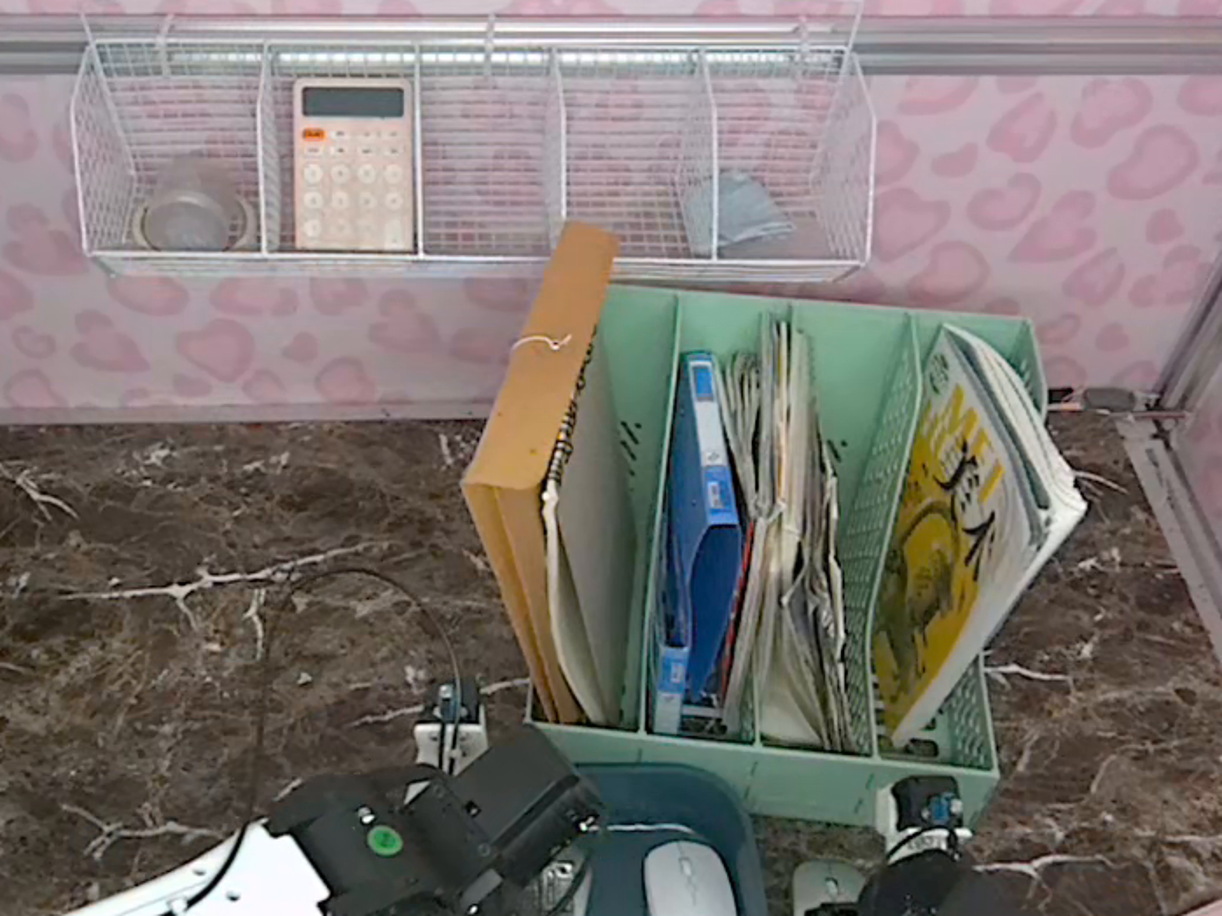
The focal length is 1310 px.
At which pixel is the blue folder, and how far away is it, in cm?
(703, 549), 86.9 cm
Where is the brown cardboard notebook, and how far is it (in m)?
(506, 500), 0.743 m
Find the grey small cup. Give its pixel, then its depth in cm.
(747, 214), 102.2 cm
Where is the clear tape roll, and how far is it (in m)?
(175, 221), 0.986 m
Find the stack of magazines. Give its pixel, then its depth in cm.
(801, 673), 86.6 cm
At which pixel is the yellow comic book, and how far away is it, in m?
(990, 493), 0.855 m
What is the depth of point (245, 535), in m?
1.146
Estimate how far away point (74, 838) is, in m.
0.962
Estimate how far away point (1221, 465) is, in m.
1.214
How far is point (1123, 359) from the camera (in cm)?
123.5
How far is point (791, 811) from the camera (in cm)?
94.0
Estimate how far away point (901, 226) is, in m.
1.112
